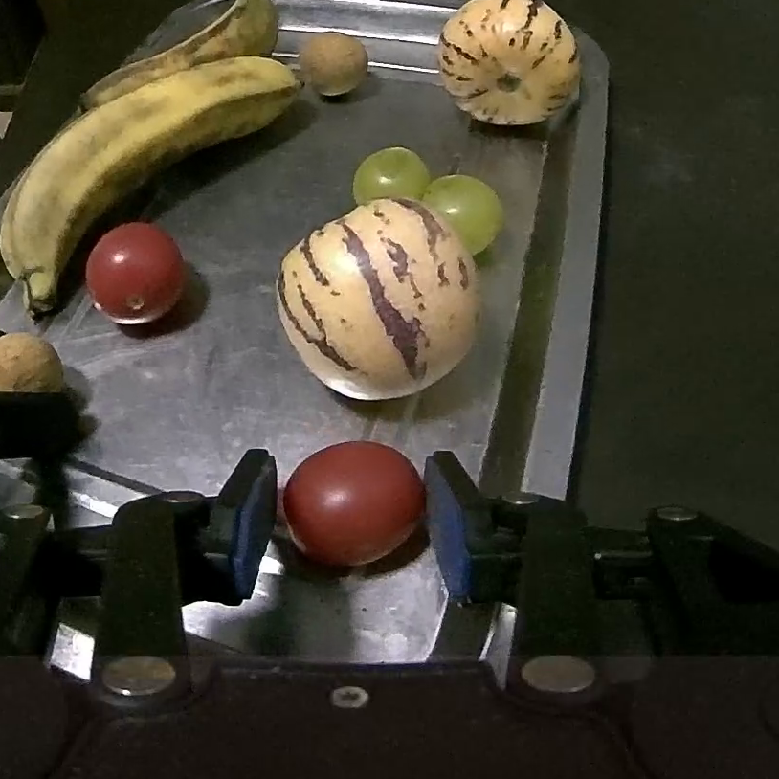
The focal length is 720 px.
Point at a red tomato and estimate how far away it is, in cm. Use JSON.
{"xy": [354, 501], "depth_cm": 13.8}
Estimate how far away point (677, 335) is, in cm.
20.8
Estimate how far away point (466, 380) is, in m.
0.200
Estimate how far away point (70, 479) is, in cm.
18.5
